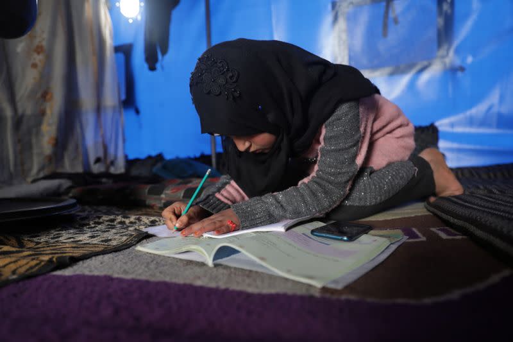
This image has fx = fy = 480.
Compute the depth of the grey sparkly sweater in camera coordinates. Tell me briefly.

Approximately 103.0cm.

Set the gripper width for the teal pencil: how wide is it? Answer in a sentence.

I'd say 0.6cm.

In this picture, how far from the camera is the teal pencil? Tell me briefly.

Roughly 102.5cm from the viewpoint.

